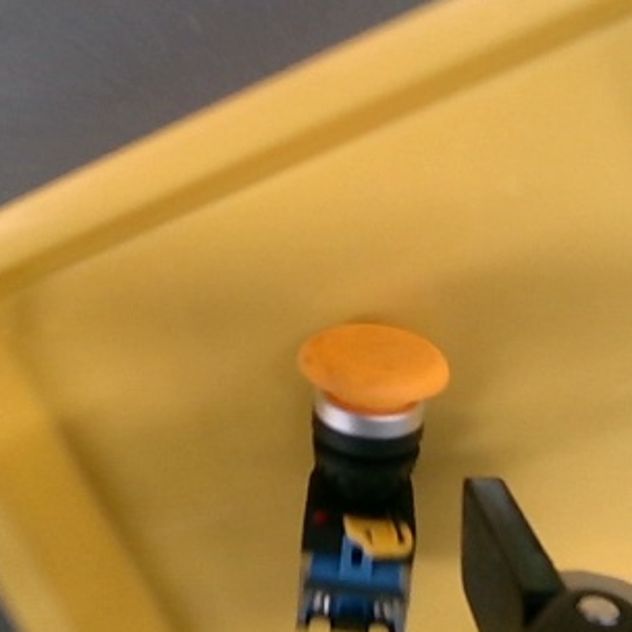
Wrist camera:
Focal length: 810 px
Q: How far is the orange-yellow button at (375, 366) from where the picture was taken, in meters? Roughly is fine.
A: 0.21
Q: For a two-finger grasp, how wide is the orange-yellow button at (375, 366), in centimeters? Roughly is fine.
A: 4
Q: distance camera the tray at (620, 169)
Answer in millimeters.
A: 209
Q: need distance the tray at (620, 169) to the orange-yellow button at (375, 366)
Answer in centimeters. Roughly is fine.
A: 8
